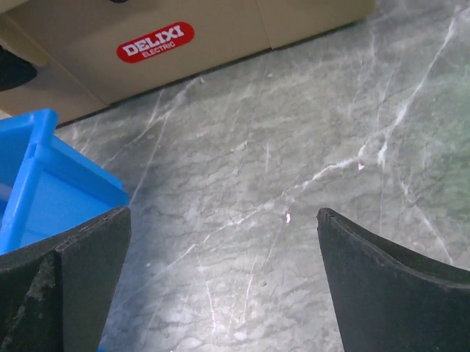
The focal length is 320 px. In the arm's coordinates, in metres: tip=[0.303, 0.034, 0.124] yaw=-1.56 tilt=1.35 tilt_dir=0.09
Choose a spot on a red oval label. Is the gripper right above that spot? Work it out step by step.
Red oval label: at (173, 36)
Going straight down, the gripper lands at: (276, 262)
Offset right in the picture ≈ -0.071 m
Offset up in the picture ≈ 0.199 m
Picture right, in the arm's axes = (cos(yaw), sin(yaw)) = (cos(-1.56), sin(-1.56)) = (0.011, -1.000)
Picture up, in the arm's axes = (-sin(yaw), cos(yaw)) = (1.000, 0.011)
Move = offset right * picture right + offset up * picture up = -0.071 * (0.011, -1.000) + 0.199 * (1.000, 0.011) = (0.198, 0.073) m
New position = tip + move = (0.303, 0.034) + (0.198, 0.073) = (0.501, 0.107) m
Distance to move = sqrt(0.198^2 + 0.073^2) = 0.211 m
Lined up (within 0.02 m)? 0.211 >= 0.02, so no
